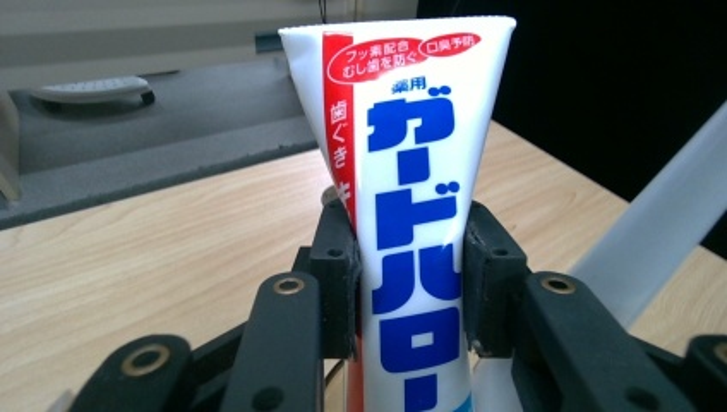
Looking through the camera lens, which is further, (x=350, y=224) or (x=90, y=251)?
(x=90, y=251)

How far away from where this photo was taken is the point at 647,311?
0.270 metres

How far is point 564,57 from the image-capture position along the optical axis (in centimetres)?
89.8

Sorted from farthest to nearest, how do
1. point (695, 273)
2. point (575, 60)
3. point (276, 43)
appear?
point (276, 43) → point (575, 60) → point (695, 273)

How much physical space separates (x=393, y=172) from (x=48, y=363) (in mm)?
237

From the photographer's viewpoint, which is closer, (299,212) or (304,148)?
(299,212)

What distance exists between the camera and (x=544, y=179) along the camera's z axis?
38.7 centimetres

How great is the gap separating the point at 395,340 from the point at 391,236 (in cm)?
2.4

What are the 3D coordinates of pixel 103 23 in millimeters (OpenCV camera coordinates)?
(-675, -475, 958)

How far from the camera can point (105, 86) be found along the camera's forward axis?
4.509 feet

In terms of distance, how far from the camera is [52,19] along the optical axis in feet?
2.959

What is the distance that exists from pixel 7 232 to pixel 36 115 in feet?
4.935

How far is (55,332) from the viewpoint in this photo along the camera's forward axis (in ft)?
0.712

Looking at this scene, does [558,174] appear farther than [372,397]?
Yes

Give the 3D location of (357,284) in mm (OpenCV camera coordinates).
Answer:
(-1, 18, 85)

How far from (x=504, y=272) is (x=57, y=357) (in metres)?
0.249

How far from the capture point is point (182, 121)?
1447 mm

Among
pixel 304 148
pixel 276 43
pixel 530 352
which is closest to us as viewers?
pixel 530 352

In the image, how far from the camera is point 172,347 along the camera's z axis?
61mm

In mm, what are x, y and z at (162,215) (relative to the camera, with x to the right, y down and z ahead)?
(-161, 7, 296)

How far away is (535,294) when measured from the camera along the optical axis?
0.069 meters

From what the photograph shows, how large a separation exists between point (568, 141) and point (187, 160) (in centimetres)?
116.9

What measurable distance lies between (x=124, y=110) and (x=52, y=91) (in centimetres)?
22.1
